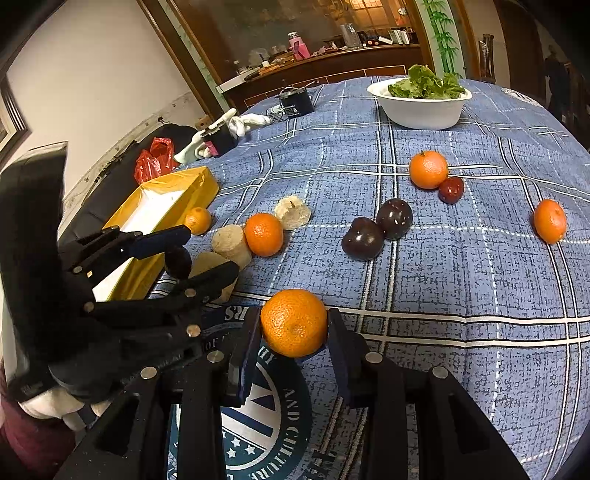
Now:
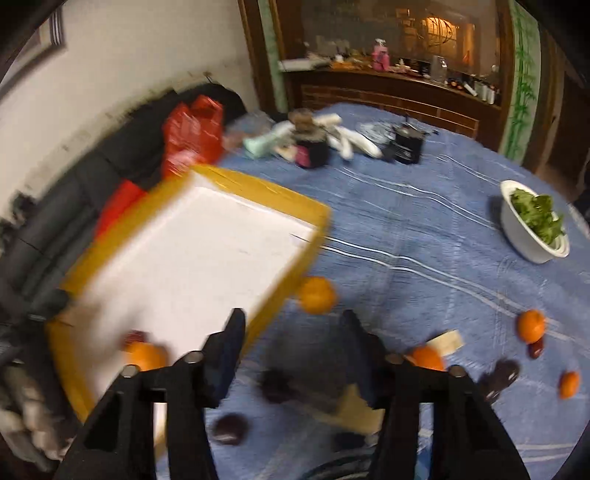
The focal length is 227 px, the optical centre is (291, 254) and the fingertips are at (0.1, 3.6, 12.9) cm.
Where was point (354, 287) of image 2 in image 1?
[229, 208]
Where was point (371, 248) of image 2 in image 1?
[248, 181]
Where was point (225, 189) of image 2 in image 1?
[161, 192]
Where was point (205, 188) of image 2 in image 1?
[151, 198]
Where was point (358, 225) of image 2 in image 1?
[241, 172]
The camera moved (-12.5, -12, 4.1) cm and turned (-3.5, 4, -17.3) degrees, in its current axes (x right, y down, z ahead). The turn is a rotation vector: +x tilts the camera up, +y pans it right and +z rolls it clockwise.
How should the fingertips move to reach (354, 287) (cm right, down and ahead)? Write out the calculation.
In image 1: (229, 208)
Lens distortion: small
Corrected for the turn = (229, 208) rotated by (3.5, -4, 17.3) degrees = (230, 173)
Shift in x = 230 − 354 = -124 px
Pixels from centre = 230 − 291 = -61 px
Depth = (focal length × move right − pixels from centre × move ahead) ÷ shift = (227 × (-12.5) − (-61) × 4.1) ÷ (-124) = (-2837.5 − (-250.1)) ÷ (-124) = -2587.4 ÷ (-124) = 20.9 cm
Right of the camera ≈ 6.0 cm
Down from the camera ≈ 3.1 cm
Offset = (right, down, depth) − fingertips = (6.0, 3.1, 20.9) − (0.1, 3.6, 12.9) = (5.9, -0.5, 8.0) cm
Would the fingertips close on that exact spot? no
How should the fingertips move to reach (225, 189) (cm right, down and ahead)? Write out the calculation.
In image 1: (161, 192)
Lens distortion: too large to triangulate
Depth by eye ≈ 29.8 cm
Right of the camera ≈ -9.2 cm
Down from the camera ≈ -9.1 cm
Offset = (right, down, depth) − fingertips = (-9.2, -9.1, 29.8) − (0.1, 3.6, 12.9) = (-9.3, -12.7, 16.9) cm
Would the fingertips close on that exact spot? no
